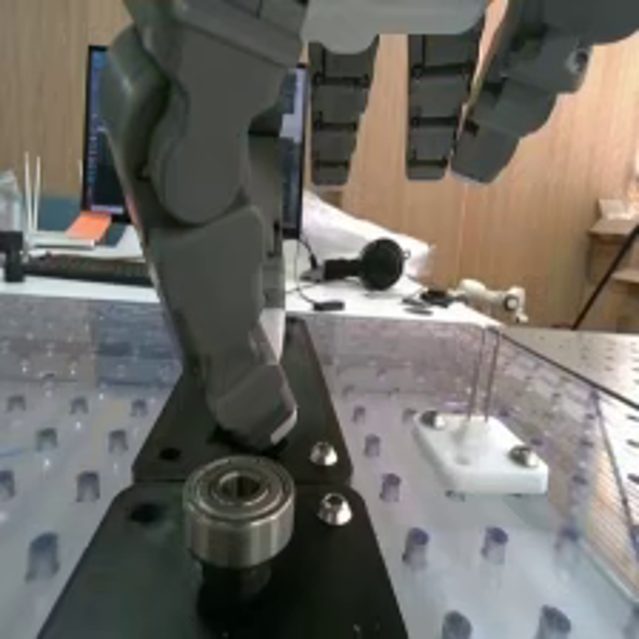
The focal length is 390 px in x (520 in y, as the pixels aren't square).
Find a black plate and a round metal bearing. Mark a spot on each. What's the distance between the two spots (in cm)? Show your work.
Black plate: at (335, 571), depth ~ 8.8 cm
Round metal bearing: at (241, 506), depth ~ 7.9 cm
Offset across the image ~ 2.4 cm
Depth offset = 8.8 - 7.9 = 0.9 cm
Straight-line distance = sqrt(offset across the image**2 + depth offset**2) = sqrt(2.4**2 + 0.9**2) = 2.6 cm
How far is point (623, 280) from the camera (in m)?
2.552
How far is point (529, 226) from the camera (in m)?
2.792
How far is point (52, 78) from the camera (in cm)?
240.5
